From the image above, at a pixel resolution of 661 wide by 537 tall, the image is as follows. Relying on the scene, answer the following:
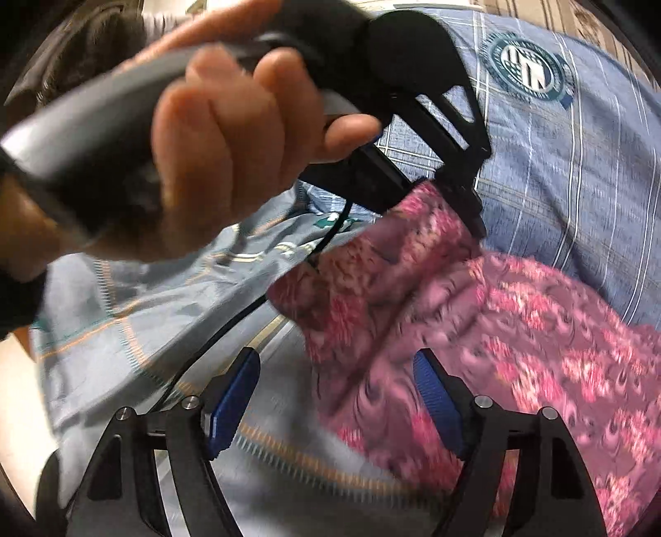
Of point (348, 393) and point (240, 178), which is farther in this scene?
point (348, 393)

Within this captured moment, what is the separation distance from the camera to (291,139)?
0.228 feet

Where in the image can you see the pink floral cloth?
(517, 331)

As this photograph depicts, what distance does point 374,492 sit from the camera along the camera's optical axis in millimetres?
96

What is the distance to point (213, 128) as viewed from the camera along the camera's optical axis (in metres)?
0.05

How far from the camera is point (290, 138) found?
2.73 inches

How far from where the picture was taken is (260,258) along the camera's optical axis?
0.959 feet

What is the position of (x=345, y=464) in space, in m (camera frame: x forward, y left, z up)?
(0.110, -0.006, -0.097)

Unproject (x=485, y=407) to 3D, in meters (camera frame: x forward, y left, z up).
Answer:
(0.065, -0.049, -0.041)

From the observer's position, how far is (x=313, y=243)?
12.17 inches

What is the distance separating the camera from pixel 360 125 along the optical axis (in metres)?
0.08

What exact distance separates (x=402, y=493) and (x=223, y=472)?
0.10m

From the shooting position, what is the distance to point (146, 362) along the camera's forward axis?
0.17 m

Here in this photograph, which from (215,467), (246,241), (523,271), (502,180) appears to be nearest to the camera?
(215,467)

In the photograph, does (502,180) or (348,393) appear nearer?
(348,393)

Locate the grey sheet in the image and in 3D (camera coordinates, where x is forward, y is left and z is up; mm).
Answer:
[145,331], at (203, 194, -50)

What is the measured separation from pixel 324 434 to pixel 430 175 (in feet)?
1.09

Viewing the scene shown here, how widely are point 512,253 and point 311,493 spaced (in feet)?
1.12

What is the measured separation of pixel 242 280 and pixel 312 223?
0.18m
